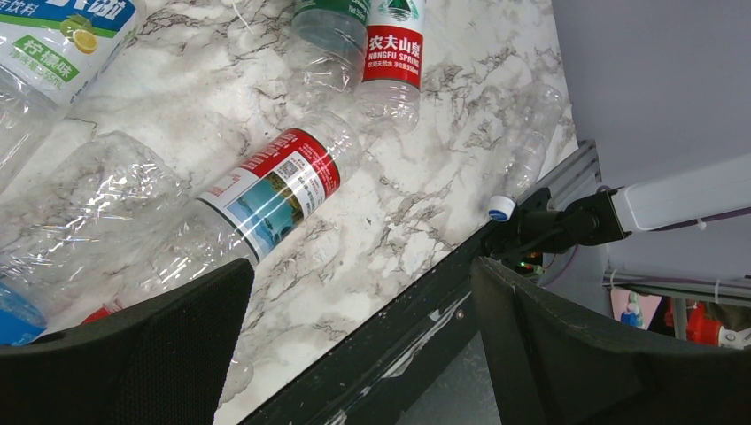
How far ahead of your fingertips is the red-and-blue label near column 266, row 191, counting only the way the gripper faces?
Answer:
Roughly 10.1 cm.
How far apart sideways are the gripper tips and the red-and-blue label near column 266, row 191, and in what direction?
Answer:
Left 6.9 cm.
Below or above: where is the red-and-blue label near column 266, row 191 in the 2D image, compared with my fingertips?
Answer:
Above.
